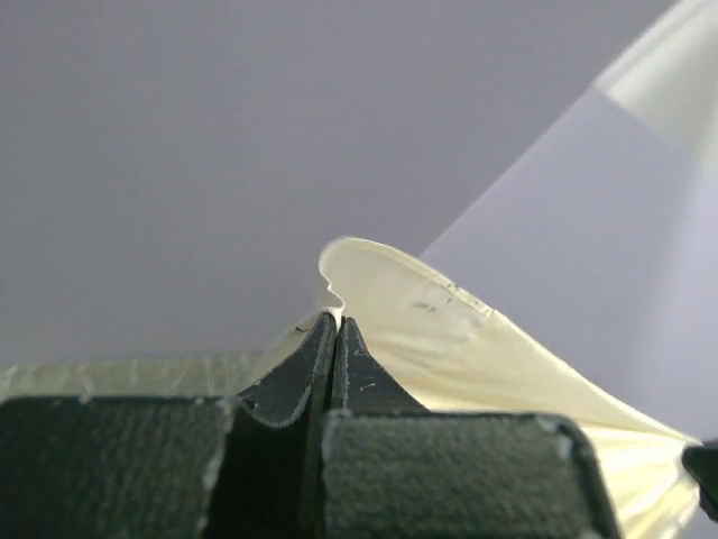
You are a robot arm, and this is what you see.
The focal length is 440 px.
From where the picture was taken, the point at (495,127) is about 80.8 centimetres away.
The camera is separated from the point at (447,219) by 98.1 centimetres.
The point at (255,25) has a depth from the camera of 45.7 centimetres.
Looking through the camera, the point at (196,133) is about 51.4 centimetres away.
